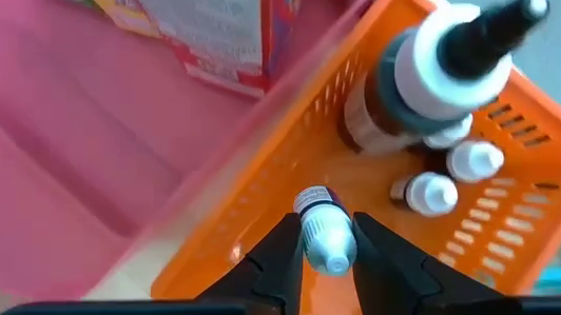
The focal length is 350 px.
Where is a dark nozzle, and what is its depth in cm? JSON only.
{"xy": [482, 39], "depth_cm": 7.5}
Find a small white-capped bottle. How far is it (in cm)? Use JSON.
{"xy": [425, 191], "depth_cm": 14.5}
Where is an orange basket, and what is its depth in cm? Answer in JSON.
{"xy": [496, 239], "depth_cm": 15.4}
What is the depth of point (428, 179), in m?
0.146
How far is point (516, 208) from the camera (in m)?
0.156
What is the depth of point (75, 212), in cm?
17.5
